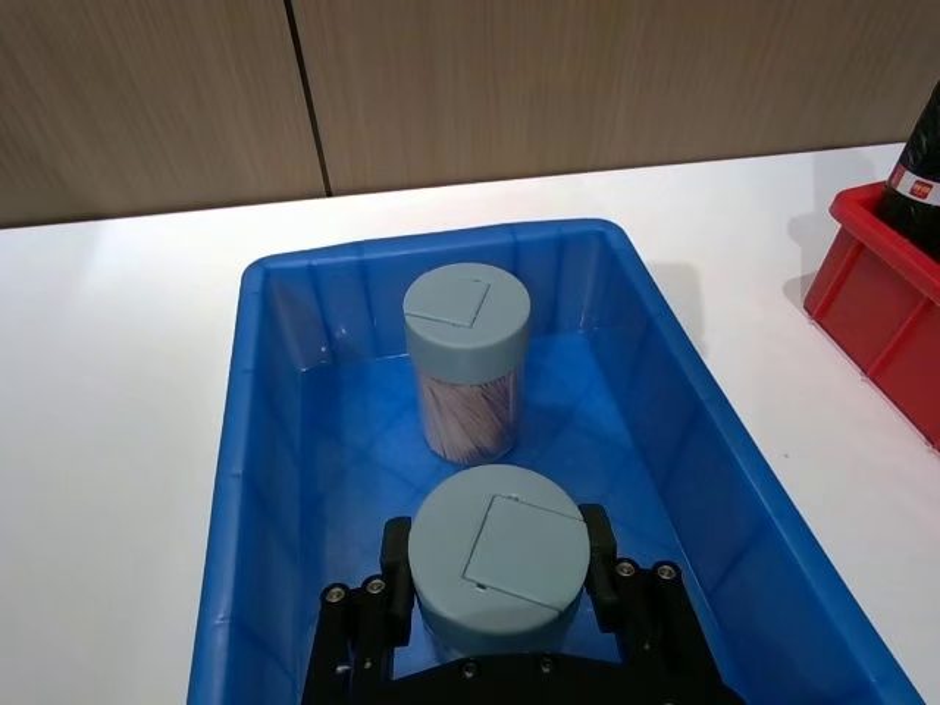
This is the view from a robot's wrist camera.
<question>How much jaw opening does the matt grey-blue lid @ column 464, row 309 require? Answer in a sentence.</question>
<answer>The real-world width of the matt grey-blue lid @ column 464, row 309 is close to 4.4 centimetres.</answer>
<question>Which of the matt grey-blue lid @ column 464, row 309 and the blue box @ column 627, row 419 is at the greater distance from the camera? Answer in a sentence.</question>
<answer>Comparing the blue box @ column 627, row 419 and the matt grey-blue lid @ column 464, row 309, the more distant object is the blue box.</answer>
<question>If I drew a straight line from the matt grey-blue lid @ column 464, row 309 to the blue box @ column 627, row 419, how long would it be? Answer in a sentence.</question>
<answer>The segment joining the matt grey-blue lid @ column 464, row 309 and the blue box @ column 627, row 419 has a length of 10.7 centimetres.</answer>
